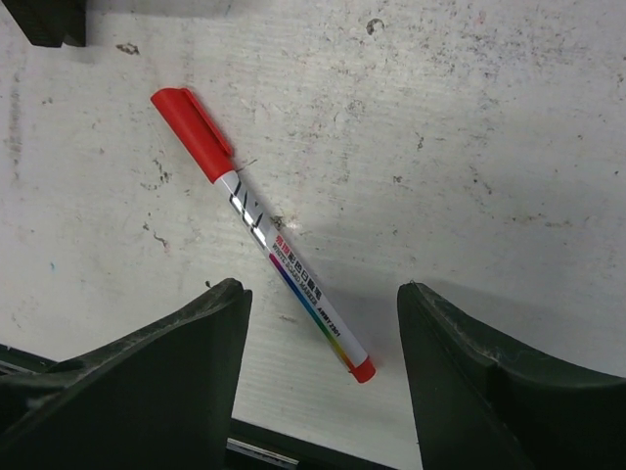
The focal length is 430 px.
The real-world distance between the point at <581, 175> and the red-capped white marker at <262, 234> is approximately 0.12 m.
The 3D distance between the point at <361, 103> and the point at <427, 204> comes to 0.05 m.
The picture puts the point at <533, 166> at a depth of 0.15 m.
From where the picture was taken, the point at <283, 339> is about 0.19 m away.
The red-capped white marker at <262, 234> has a depth from the camera of 0.17 m.
